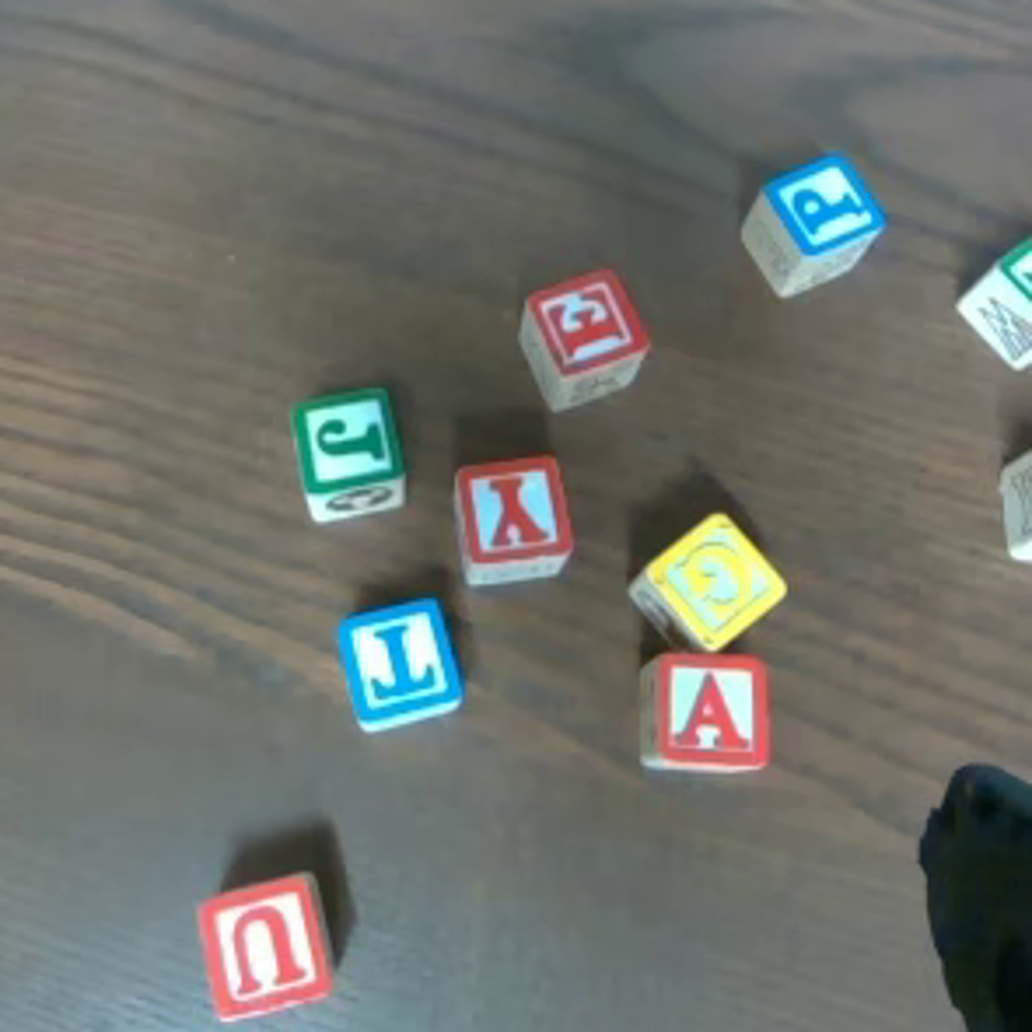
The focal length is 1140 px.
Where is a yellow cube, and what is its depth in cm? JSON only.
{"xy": [704, 589], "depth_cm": 32.4}
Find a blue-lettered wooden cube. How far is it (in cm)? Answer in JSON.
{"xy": [816, 222], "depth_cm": 36.0}
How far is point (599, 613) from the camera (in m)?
0.353
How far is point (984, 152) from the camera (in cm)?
40.1
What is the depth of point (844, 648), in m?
0.347
